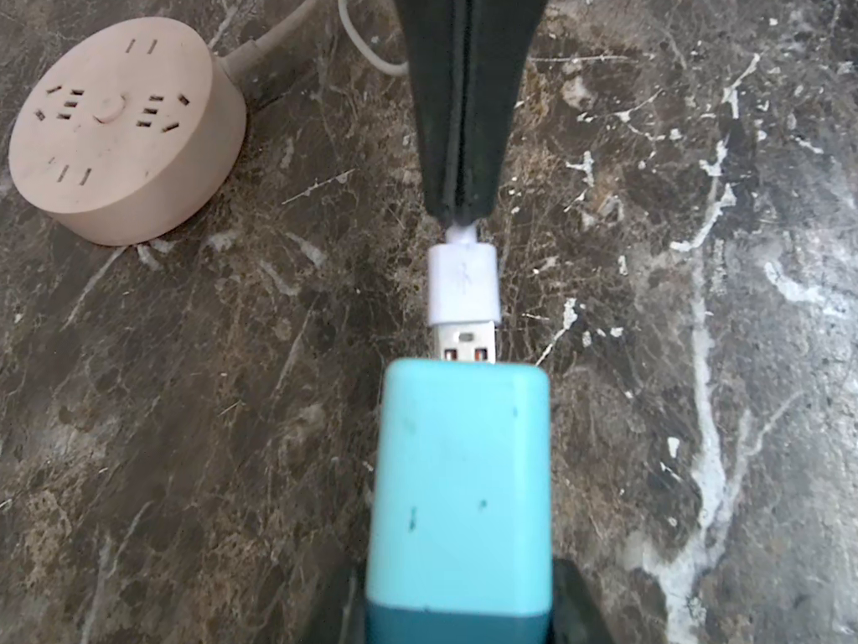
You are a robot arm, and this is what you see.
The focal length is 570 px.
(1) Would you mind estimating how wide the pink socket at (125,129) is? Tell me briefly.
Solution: 92 millimeters or so.
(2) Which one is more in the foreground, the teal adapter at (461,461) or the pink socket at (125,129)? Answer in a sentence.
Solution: It's the teal adapter.
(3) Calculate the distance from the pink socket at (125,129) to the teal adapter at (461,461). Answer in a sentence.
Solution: It's about 232 millimeters.
